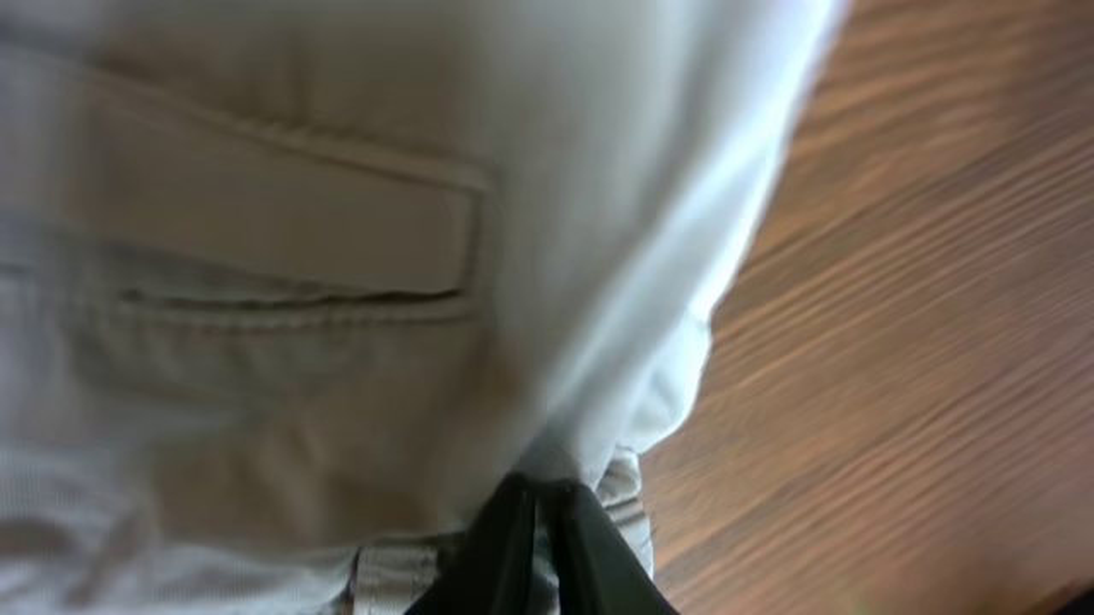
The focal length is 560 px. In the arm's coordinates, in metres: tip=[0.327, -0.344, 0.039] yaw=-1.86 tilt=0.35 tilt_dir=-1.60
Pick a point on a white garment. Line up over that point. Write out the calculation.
White garment: pixel (382, 212)
Where the gripper would land: (502, 421)
Offset right in the picture ~ -0.020 m
Offset up in the picture ~ 0.044 m
Picture right, in the arm's axes = (cos(yaw), sin(yaw)) = (cos(-1.86), sin(-1.86)) = (-0.285, -0.958)
Picture up, in the arm's axes = (-sin(yaw), cos(yaw)) = (0.958, -0.285)
Move = offset right * picture right + offset up * picture up = -0.020 * (-0.285, -0.958) + 0.044 * (0.958, -0.285) = (0.048, 0.007) m
Target = tip + move = (0.327, -0.344) + (0.048, 0.007) = (0.375, -0.337) m
Length of the move = sqrt(0.048**2 + 0.007**2) = 0.049 m
Already lined up (within 0.02 m)? 0.049 >= 0.02, so no
